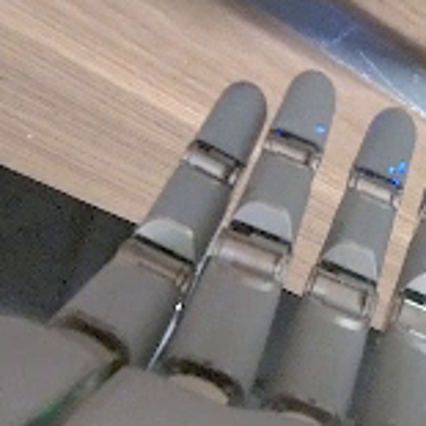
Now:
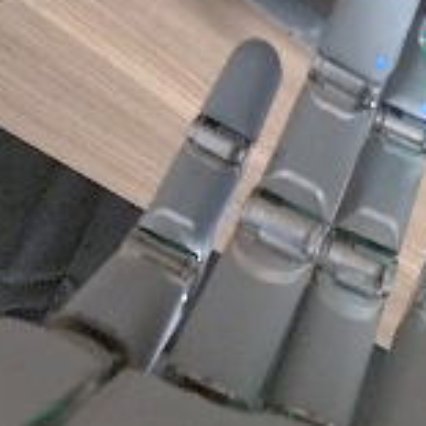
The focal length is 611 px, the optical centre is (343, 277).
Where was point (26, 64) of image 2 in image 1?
[66, 116]
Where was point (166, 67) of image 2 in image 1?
[198, 95]
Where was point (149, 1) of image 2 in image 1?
[185, 37]
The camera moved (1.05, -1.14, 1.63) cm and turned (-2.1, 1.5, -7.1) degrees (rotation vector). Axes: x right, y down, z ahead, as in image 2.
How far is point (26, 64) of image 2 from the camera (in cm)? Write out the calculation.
In image 1: (66, 116)
Lens distortion: small, but non-square pixels can throw off triangulation
Depth by eye: about 26.7 cm
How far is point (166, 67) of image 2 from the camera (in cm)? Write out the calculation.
In image 1: (198, 95)
Lens distortion: small, but non-square pixels can throw off triangulation
Depth by eye: about 22.3 cm
